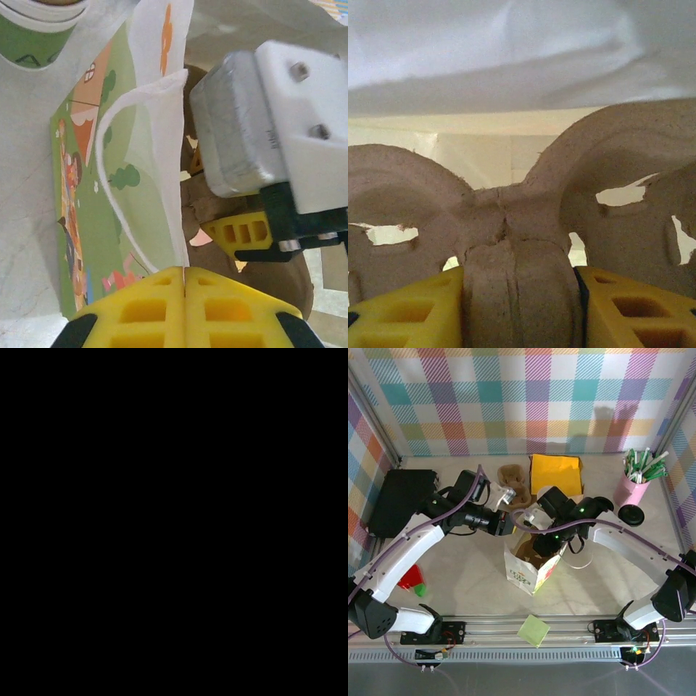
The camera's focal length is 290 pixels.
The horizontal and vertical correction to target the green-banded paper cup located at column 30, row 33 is 125 millimeters to the left and 76 millimeters up.
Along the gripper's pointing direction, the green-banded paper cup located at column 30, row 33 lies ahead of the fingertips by 192 millimeters.
